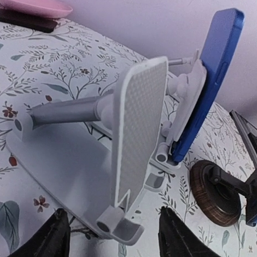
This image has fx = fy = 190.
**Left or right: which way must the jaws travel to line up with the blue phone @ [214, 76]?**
Right.

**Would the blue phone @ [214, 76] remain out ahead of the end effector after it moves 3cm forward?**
Yep.

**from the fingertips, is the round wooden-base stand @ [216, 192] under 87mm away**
Nope.

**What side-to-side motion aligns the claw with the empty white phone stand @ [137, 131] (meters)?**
0.010m right.

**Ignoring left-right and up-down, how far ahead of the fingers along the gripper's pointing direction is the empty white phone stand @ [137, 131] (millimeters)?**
10mm.

